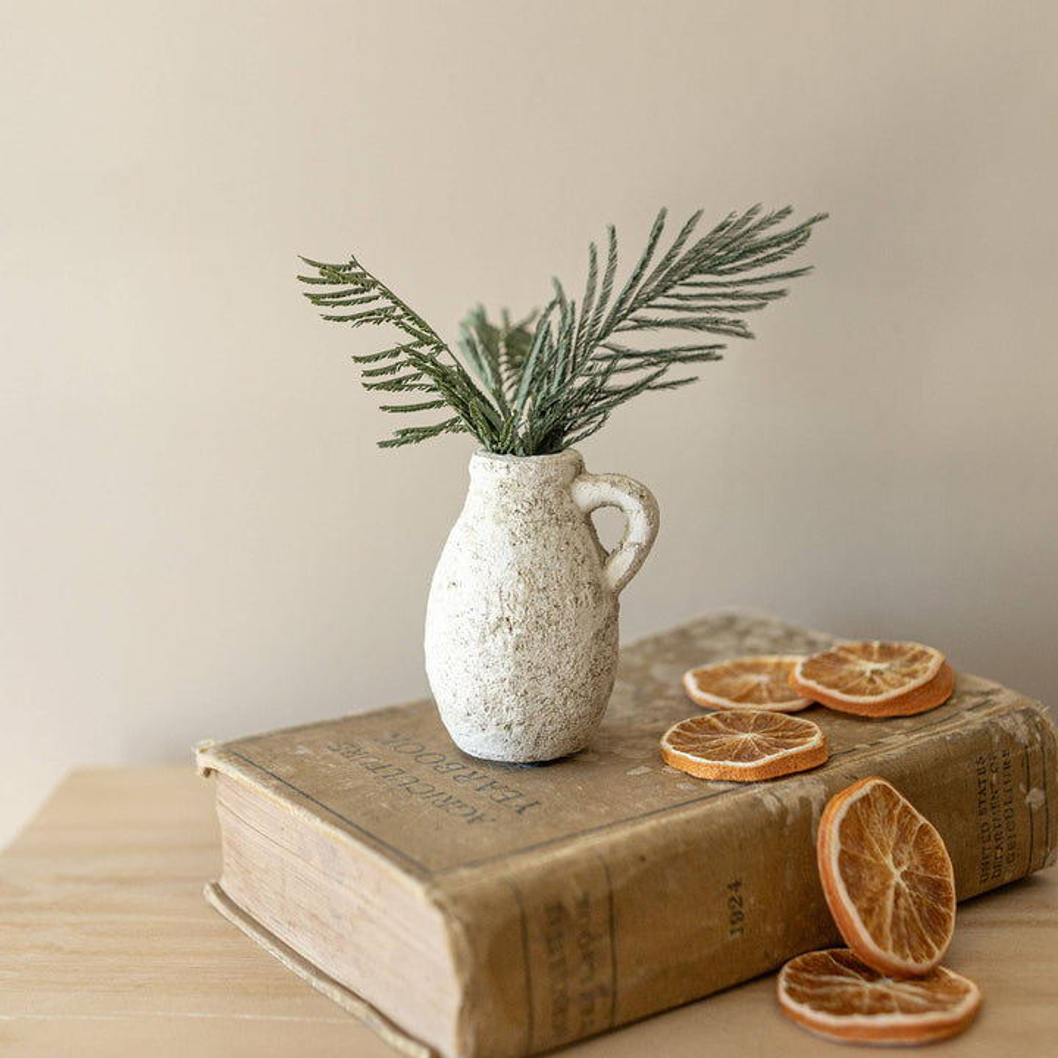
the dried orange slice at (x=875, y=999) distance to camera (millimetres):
625
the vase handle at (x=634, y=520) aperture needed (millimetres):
26
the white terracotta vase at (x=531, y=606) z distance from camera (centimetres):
66.9
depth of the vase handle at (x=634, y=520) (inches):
27.1
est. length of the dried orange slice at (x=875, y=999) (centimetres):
6.7
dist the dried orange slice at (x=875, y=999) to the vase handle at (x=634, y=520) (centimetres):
18.8
